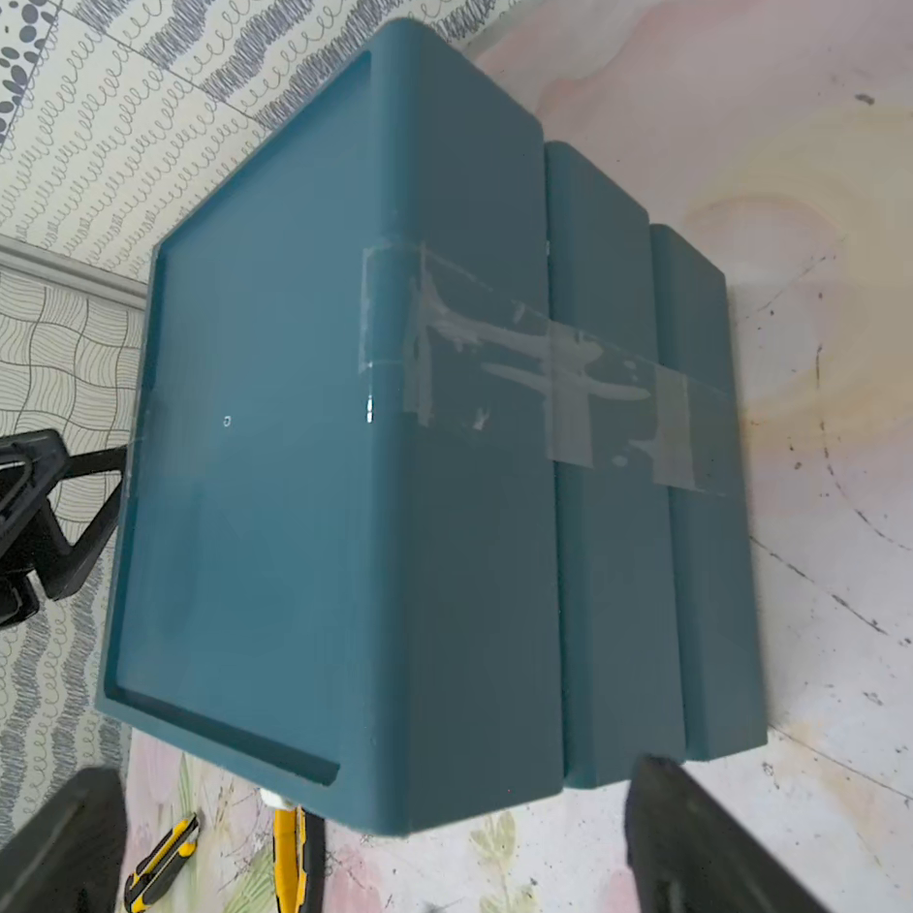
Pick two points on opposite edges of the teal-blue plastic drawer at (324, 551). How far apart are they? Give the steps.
Real size ≈ 19.9 cm
Edge pixels: (310, 104), (333, 820)
Size in the image = √((333 - 310)² + (820 - 104)²) = 716 px
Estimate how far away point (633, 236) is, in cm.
25.5
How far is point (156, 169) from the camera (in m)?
0.70
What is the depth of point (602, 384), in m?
0.22
